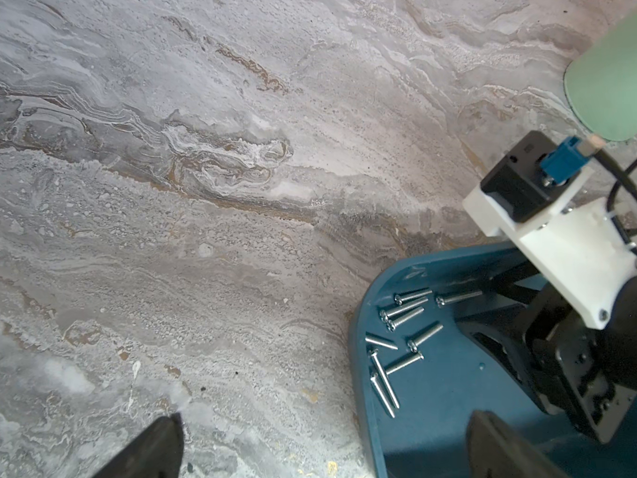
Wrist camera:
Q1. What is the separation between the fingertips and the long screw at pixel x=381, y=371? Use mm.
A1. 151

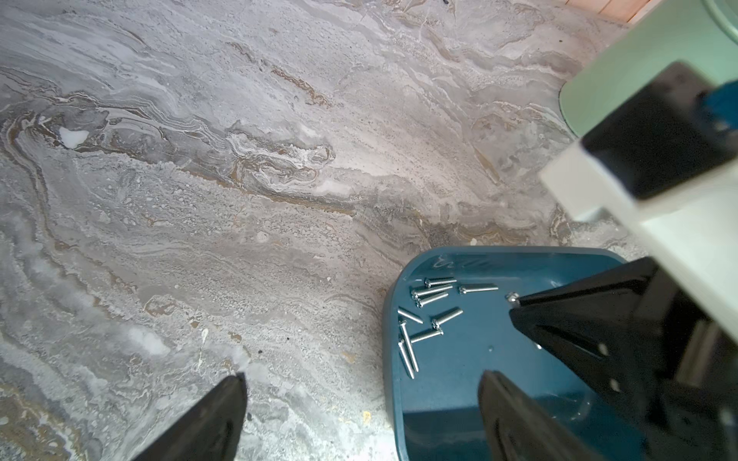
Q2. What is the separation between the fingertips and the long screw at pixel x=411, y=352? Use mm.
A2. 152

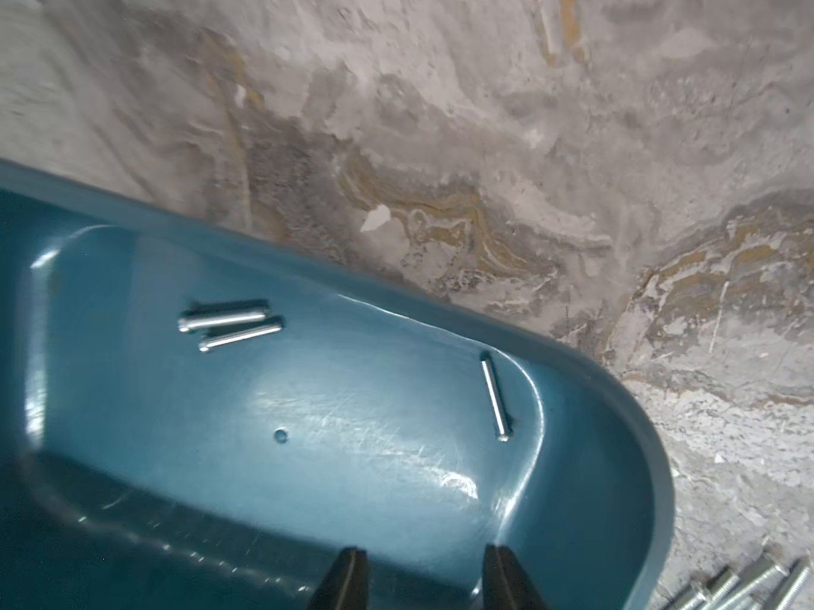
Q3. What is the separation between the fingertips and the screw at pixel x=786, y=593? Use mm.
A3. 194

